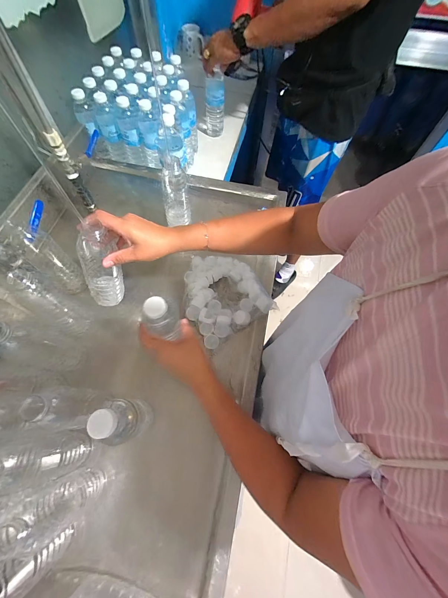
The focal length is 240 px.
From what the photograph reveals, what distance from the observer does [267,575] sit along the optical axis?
1.39 meters

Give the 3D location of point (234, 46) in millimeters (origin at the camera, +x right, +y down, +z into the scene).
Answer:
(26, -653, 633)

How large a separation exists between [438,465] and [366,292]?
0.497 feet

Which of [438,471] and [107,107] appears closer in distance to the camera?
[438,471]

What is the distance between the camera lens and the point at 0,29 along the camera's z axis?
19.35 inches

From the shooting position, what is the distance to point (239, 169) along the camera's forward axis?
1.42 meters

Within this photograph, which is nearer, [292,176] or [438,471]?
[438,471]

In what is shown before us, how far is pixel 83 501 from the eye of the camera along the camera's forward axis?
407 mm

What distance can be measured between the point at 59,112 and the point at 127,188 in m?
0.23

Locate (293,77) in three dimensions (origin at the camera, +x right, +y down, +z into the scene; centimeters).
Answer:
(22.4, -71.2, 78.7)

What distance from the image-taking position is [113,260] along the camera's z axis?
381 mm

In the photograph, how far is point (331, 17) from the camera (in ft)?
1.80

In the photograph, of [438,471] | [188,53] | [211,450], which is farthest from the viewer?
[188,53]

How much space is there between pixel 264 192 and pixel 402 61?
0.94m

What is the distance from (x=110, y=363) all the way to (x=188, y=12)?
1441 millimetres

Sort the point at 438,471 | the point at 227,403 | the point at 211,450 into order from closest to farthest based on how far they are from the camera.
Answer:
1. the point at 438,471
2. the point at 227,403
3. the point at 211,450

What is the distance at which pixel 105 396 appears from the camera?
46.9cm

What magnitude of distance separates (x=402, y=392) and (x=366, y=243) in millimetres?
167

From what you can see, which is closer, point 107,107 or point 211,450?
point 211,450

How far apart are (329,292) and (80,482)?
0.51 meters

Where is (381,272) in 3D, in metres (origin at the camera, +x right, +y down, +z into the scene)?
(0.161, -0.027, 0.249)

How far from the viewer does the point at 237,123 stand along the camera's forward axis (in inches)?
37.66
